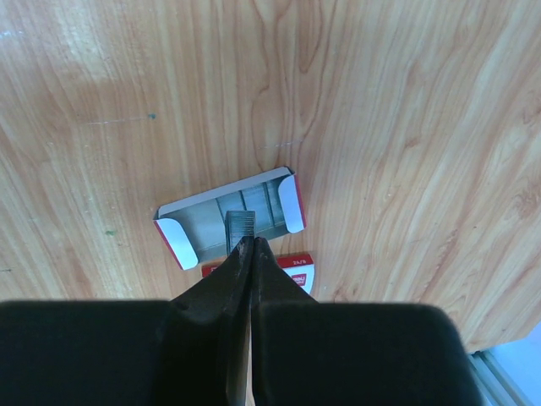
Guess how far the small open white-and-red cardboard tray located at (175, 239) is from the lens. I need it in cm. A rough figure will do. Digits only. 16
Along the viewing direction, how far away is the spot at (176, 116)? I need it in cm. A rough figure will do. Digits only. 14
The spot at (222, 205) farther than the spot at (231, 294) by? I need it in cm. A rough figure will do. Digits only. 8
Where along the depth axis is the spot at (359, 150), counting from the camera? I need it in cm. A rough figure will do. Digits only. 17
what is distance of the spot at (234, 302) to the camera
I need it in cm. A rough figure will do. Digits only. 8
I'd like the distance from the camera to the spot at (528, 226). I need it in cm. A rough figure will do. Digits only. 26
